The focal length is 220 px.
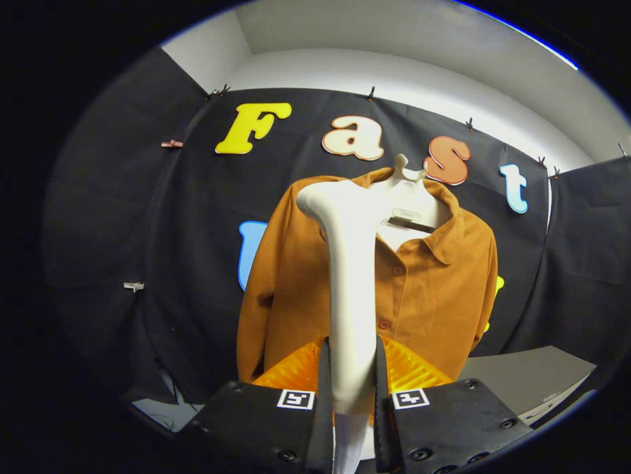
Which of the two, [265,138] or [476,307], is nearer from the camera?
[476,307]

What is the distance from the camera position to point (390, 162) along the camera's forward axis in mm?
730

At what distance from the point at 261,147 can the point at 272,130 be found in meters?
0.10

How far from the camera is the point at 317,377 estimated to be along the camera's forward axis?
0.08 metres

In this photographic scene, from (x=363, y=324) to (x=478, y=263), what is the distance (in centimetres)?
30.4

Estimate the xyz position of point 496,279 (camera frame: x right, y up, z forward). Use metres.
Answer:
(0.325, -0.087, 0.282)

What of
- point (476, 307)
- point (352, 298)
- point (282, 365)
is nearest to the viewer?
point (282, 365)

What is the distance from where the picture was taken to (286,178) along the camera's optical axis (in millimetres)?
737

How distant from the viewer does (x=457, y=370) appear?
0.24 metres

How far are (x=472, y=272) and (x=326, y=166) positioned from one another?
0.62m

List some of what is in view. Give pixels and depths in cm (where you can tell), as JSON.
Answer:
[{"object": "white hanger", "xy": [404, 172]}, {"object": "white plastic garment steamer", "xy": [350, 283], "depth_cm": 12.2}]

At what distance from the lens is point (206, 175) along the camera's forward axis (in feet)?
2.45

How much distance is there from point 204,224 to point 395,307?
0.71 meters

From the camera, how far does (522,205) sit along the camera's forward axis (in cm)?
62.7

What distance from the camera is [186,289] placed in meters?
0.72

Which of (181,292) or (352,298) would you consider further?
(181,292)

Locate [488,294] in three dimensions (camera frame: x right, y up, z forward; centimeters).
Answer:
(29.9, -11.6, 27.4)

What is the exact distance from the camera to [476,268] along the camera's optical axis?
28.6 centimetres
